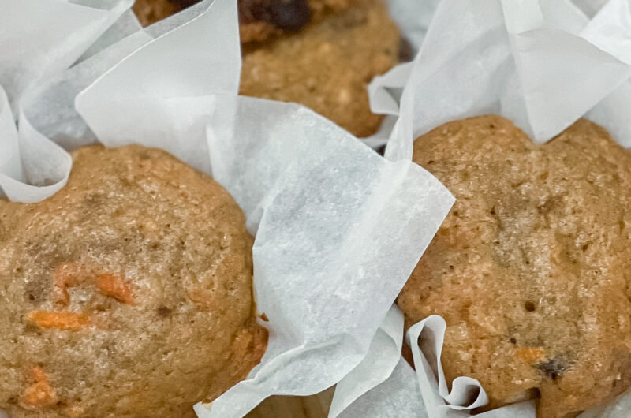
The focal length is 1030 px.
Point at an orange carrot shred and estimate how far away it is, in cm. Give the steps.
Position in the image: (58, 320)
Endpoints: (26, 317), (91, 322)
Size in pixels = √((91 − 26)² + (322 − 317)²) = 65 px
True size ≈ 1.6 cm
Depth = focal length × true size / size in pixels = 1030 × 1.6 / 65 = 25.4 cm
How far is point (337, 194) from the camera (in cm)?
26.1
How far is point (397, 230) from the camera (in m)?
0.253
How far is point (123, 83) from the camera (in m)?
0.272
